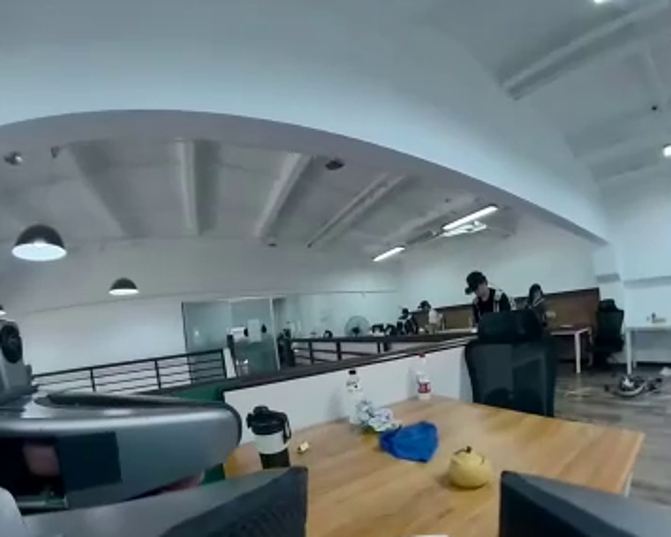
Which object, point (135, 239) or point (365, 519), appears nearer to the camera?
point (365, 519)

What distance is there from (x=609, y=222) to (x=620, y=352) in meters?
2.084

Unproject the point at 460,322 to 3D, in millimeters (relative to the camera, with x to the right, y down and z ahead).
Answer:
(2209, 911, 4683)

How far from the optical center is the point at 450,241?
5.698 metres

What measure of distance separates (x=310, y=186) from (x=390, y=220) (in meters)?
1.822

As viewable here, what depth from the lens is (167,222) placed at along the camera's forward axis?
5.336 metres

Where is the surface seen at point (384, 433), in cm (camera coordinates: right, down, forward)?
(14.0, 51.1, 77.8)

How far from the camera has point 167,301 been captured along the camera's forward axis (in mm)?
5567

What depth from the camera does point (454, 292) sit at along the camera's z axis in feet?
17.276

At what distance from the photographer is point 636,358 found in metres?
2.682

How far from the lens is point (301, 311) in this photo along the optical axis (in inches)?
227.58

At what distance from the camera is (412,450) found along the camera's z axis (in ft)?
2.224

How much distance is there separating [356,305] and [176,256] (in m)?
3.731

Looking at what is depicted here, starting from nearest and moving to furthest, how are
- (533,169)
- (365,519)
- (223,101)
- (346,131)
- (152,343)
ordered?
(365,519) < (223,101) < (346,131) < (533,169) < (152,343)

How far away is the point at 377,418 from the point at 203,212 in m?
5.361

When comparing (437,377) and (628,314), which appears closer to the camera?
(437,377)

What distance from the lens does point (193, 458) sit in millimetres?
94

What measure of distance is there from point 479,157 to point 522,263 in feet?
12.056

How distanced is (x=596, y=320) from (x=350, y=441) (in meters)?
4.737

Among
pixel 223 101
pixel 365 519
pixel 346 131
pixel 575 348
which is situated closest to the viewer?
pixel 365 519

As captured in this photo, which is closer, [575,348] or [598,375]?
[598,375]

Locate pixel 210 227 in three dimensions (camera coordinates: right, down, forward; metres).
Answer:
(-2.526, -0.869, 5.872)

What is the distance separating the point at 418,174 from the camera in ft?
6.213
